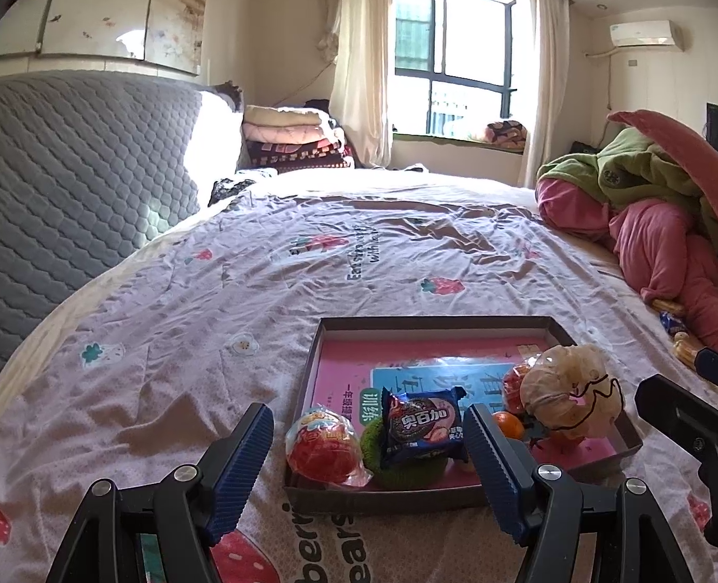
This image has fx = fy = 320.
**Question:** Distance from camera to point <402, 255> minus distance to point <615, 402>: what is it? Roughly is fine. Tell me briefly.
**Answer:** Depth-wise, point <402, 255> exceeds point <615, 402> by 0.41 meters.

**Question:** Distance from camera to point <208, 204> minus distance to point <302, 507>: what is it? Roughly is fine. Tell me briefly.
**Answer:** Depth-wise, point <208, 204> exceeds point <302, 507> by 1.00 meters.

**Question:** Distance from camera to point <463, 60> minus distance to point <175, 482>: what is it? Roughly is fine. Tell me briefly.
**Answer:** Depth-wise, point <463, 60> exceeds point <175, 482> by 2.70 meters.

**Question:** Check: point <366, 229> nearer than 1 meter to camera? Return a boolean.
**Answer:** True

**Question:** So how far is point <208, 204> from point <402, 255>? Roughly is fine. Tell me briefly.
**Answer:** The distance separating point <208, 204> and point <402, 255> is roughly 0.96 meters.

